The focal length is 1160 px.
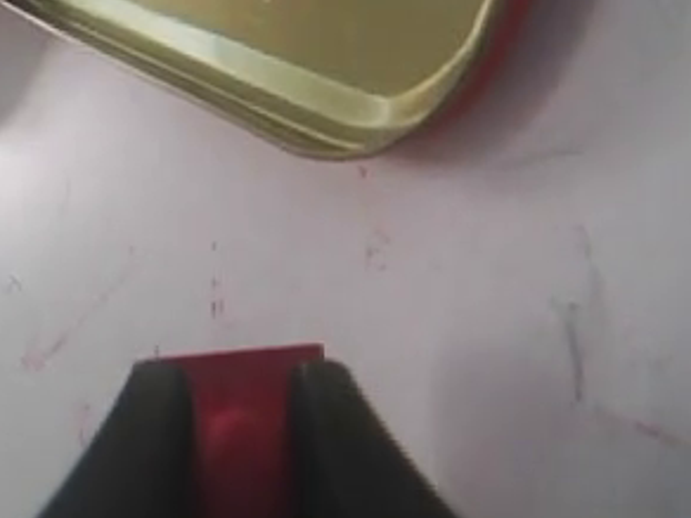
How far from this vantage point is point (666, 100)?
0.14 m

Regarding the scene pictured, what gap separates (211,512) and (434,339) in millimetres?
69

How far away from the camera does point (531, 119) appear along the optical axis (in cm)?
15.3

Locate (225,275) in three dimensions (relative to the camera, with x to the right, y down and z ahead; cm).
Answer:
(-1.9, 0.3, 18.5)

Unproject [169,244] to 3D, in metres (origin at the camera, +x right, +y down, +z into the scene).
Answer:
(-0.029, -0.002, 0.193)

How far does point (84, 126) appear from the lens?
8.27 inches

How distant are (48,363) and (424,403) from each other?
0.08 metres

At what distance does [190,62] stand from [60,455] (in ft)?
0.24

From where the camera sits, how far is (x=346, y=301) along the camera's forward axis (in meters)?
0.17

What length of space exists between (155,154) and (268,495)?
0.372ft

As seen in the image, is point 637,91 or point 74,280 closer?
point 637,91

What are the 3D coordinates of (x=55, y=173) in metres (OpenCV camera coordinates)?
(-0.054, -0.016, 0.214)

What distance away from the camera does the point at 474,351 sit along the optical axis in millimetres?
157

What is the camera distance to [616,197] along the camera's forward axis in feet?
0.48

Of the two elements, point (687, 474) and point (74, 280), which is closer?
point (687, 474)

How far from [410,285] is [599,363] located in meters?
0.03

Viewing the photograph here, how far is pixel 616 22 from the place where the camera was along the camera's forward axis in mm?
147

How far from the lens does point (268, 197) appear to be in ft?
0.59

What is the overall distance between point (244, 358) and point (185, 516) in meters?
0.02

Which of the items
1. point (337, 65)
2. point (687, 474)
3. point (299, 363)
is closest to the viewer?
point (299, 363)

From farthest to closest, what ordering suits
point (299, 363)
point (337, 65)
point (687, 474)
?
point (337, 65)
point (687, 474)
point (299, 363)

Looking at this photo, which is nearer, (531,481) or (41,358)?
(531,481)

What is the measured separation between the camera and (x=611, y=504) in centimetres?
14.4
